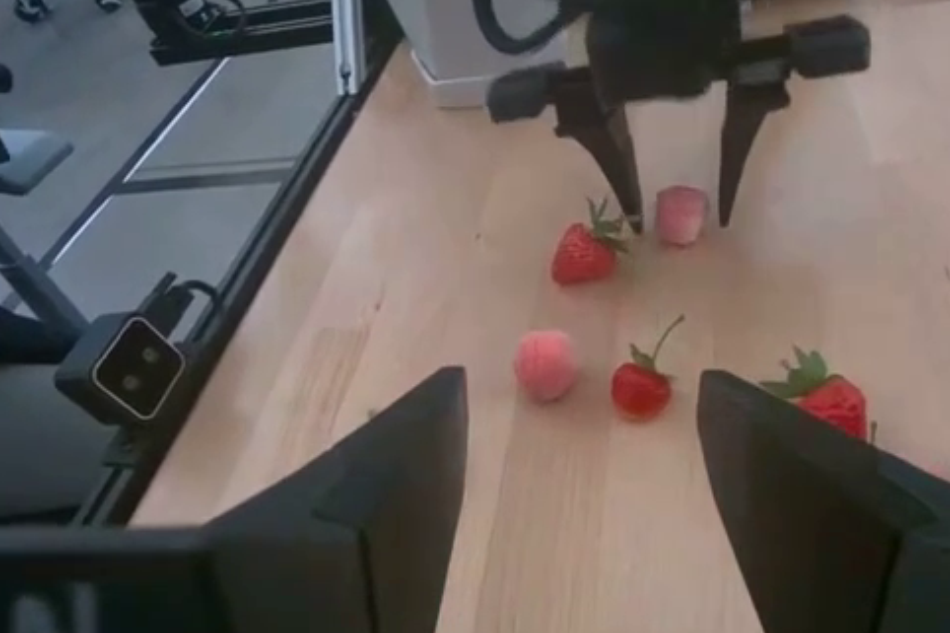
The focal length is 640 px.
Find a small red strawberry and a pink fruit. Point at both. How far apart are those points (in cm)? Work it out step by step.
Small red strawberry: pixel (584, 261), depth ≈ 34.8 cm
Pink fruit: pixel (680, 202), depth ≈ 35.5 cm
Offset across the image ≈ 6.4 cm
Depth offset = 35.5 - 34.8 = 0.7 cm
Total distance = sqrt(offset across the image^2 + depth offset^2) = sqrt(6.4^2 + 0.7^2) = 6.4 cm
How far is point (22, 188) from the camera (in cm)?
77.0
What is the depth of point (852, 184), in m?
0.370
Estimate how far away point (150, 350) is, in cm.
34.4
